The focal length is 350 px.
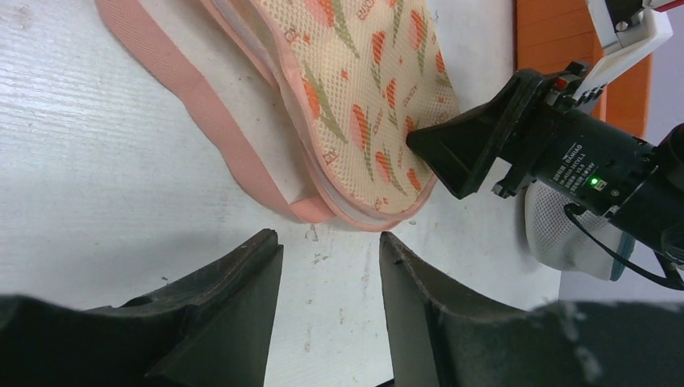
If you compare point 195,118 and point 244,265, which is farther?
point 195,118

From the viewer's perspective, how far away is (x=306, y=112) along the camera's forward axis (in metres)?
0.192

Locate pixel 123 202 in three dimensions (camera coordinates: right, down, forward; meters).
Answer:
(-0.111, 0.002, 0.178)

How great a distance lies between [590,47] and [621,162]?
21.3cm

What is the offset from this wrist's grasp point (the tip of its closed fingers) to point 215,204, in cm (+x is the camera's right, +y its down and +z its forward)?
(-7.0, -1.3, 6.1)

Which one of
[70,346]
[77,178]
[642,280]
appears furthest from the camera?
[642,280]

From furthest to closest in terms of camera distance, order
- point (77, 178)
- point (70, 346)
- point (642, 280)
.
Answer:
1. point (642, 280)
2. point (77, 178)
3. point (70, 346)

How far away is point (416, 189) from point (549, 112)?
11.4cm

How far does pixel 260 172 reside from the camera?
0.717ft

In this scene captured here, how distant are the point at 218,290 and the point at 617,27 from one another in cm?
26.2

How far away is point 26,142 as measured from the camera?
0.151 m

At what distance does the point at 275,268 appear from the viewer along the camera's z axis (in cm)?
13.4

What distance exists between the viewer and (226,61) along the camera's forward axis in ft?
0.675

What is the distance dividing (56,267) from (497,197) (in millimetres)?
458

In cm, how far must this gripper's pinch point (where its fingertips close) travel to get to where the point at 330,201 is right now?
8.2

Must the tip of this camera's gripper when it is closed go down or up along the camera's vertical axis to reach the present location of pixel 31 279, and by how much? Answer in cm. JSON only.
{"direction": "down", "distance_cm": 2.0}

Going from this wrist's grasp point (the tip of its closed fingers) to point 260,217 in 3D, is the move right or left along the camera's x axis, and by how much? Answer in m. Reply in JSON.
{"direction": "left", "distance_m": 0.048}

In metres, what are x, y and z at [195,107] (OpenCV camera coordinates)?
(-0.081, -0.051, 0.196)

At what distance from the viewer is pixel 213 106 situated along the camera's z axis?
0.659 ft

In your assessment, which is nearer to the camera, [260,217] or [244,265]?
[244,265]

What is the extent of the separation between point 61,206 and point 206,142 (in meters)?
0.077

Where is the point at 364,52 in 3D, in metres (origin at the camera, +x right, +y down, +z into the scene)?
(0.016, -0.097, 0.230)

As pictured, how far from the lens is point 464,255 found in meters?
0.419

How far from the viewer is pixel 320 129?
0.666ft

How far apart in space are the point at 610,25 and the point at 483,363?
0.822ft

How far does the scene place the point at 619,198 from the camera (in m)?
0.223

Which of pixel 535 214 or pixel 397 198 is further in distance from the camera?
pixel 535 214
